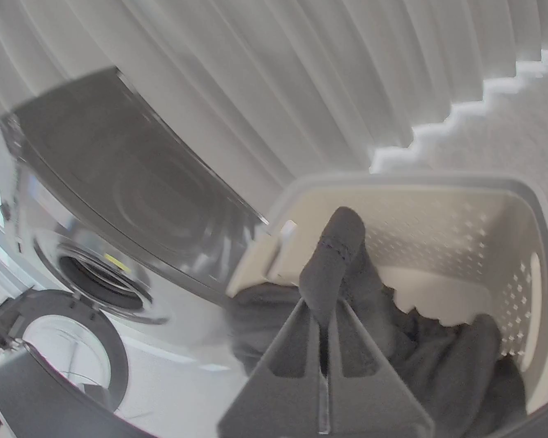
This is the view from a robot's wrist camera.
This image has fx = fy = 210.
### Depth check: is the spot at pixel (273, 294) in front of the spot at pixel (434, 79) from the camera's point of view?
Yes

### Tell me the distance from the viewpoint to the spot at pixel (480, 206).
0.180 m or so.

### Guess how far the spot at pixel (199, 350) is from the lens.
The spot at pixel (199, 350) sits about 0.820 m away.

### From where this photo was taken, how far away is the spot at pixel (178, 225)?
Maybe 0.520 m.

### For this image, determine the depth of the spot at pixel (376, 71).
Approximately 0.479 m.

### Camera distance of the spot at pixel (427, 83)?
The camera is 0.501 m from the spot at pixel (427, 83).

